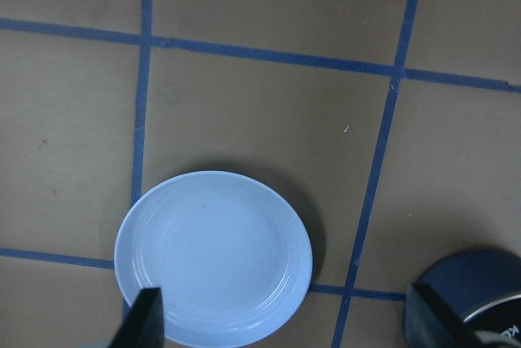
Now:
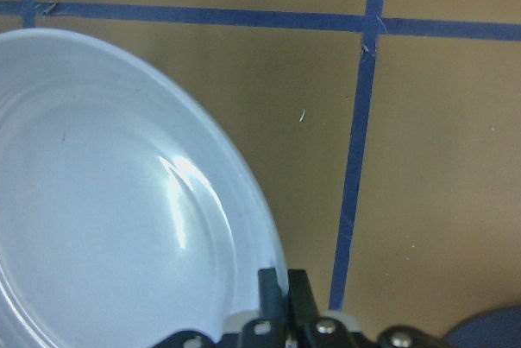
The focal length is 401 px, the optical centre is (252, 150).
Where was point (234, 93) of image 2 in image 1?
[300, 112]
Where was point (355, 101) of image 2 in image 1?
[382, 120]
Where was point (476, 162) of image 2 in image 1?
[452, 162]
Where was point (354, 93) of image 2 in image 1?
[381, 115]
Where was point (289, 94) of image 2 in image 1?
[339, 114]
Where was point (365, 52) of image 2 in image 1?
[391, 89]
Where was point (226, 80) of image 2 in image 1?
[296, 102]
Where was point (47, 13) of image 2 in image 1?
[162, 46]
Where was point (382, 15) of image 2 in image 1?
[404, 66]
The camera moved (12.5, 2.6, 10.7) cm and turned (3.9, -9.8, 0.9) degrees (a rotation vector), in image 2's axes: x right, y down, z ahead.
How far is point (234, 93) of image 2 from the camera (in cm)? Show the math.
In image 1: (300, 112)
Lens distortion: small
With the camera's turn undone = (300, 112) rotated by (-3.9, 9.8, -0.9) degrees = (371, 137)
Parallax in x = 371 − 234 = 137 px
Pixels from centre = 371 − 252 = 119 px
Depth = (focal length × move right − pixels from centre × move ahead) ÷ parallax = (401 × 12.5 − 119 × 10.7) ÷ 137 = (5012.5 − 1273.3) ÷ 137 = 3739.2 ÷ 137 = 27.3 cm
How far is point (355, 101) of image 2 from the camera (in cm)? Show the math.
In image 1: (382, 120)
Lens distortion: small
With the camera's turn undone = (382, 120) rotated by (-3.9, 9.8, -0.9) degrees = (462, 143)
Parallax in x = 462 − 355 = 107 px
Pixels from centre = 462 − 252 = 210 px
Depth = (focal length × move right − pixels from centre × move ahead) ÷ parallax = (401 × 12.5 − 210 × 10.7) ÷ 107 = (5012.5 − 2247) ÷ 107 = 2765.5 ÷ 107 = 25.8 cm
